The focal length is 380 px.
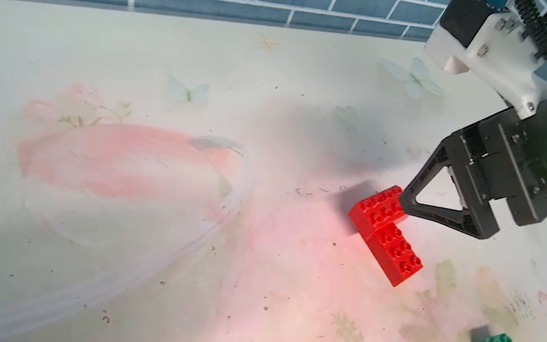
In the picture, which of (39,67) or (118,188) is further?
(39,67)

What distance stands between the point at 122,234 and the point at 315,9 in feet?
1.329

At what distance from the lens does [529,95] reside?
0.215 metres

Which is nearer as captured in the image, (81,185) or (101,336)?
(101,336)

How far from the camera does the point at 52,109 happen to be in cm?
34.6

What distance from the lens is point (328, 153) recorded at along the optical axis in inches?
16.61

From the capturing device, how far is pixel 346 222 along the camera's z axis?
0.376 meters

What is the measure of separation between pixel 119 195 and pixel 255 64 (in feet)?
0.723

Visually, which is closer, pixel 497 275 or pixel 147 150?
pixel 147 150

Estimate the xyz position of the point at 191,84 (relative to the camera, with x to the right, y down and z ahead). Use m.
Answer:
(-0.082, -0.082, 0.410)

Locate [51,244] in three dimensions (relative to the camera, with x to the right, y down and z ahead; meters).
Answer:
(-0.153, 0.049, 0.286)

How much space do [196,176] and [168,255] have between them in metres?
0.074

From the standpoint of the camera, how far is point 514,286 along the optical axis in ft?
1.334

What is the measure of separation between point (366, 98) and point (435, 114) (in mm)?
124

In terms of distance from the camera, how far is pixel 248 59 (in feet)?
1.513

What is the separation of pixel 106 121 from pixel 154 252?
124 mm

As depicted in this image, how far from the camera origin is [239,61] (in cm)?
45.2

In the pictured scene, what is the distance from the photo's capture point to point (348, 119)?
0.465m

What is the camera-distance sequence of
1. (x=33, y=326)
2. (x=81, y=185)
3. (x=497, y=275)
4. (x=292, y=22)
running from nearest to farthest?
(x=33, y=326) → (x=81, y=185) → (x=497, y=275) → (x=292, y=22)

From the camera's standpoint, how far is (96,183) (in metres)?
0.320

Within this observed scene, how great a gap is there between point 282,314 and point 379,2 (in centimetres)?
47.6

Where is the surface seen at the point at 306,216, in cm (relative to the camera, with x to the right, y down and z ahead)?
(3.4, 4.3, 36.6)

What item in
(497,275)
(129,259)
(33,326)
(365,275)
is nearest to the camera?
(33,326)
